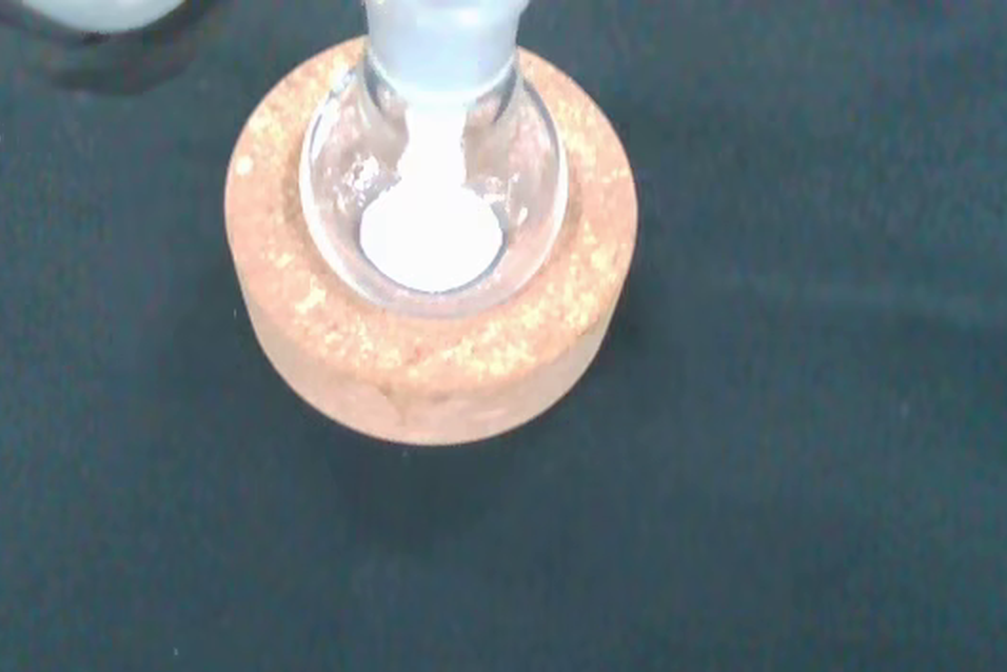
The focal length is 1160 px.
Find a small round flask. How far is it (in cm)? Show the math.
Location: (433, 160)
Edge pixels: (301, 158), (564, 158)
Span in pixels = 564 - 301 = 263 px
Actual span ≈ 4.9 cm
Distance = focal length * actual span / span in pixels = 1160 * 4.9 / 263 = 21.6 cm
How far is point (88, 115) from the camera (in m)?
0.26
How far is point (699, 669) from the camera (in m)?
0.22
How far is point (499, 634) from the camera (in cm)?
22.2
